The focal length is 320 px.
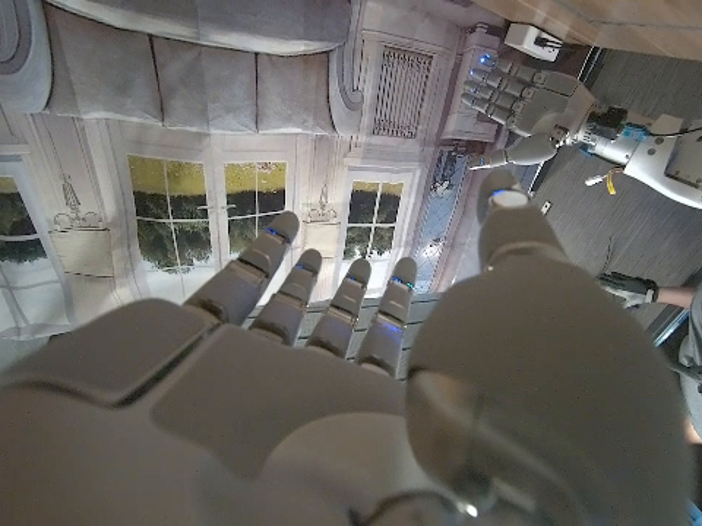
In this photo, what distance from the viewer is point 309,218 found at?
0.934m

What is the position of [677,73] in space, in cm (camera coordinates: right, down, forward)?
(162.4, -86.9, 155.6)

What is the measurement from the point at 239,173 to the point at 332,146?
0.795 ft

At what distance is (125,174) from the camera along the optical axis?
0.726 meters

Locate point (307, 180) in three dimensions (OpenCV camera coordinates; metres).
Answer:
(-0.114, -0.204, 0.878)

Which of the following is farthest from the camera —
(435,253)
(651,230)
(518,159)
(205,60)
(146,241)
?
(651,230)

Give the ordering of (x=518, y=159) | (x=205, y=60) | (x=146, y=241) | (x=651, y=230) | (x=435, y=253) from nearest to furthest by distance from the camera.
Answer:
(x=518, y=159) < (x=205, y=60) < (x=146, y=241) < (x=435, y=253) < (x=651, y=230)

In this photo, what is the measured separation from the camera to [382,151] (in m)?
0.899

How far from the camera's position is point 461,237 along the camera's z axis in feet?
3.886

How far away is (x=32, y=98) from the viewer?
2.003 ft

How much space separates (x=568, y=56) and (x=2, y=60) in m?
1.323

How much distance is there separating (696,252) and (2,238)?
2.514 m

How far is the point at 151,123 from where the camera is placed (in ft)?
2.266

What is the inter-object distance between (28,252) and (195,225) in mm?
342

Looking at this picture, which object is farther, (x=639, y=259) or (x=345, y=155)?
(x=639, y=259)

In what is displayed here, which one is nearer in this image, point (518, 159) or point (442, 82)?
point (518, 159)

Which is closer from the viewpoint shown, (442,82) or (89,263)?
(89,263)

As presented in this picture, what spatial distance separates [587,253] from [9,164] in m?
2.459

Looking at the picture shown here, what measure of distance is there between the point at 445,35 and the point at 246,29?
485mm

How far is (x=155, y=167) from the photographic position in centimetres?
72.2

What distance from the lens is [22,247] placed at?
0.732 meters

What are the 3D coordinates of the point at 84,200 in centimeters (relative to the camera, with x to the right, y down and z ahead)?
(-57.5, -12.4, 73.1)

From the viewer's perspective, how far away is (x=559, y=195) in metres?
2.078
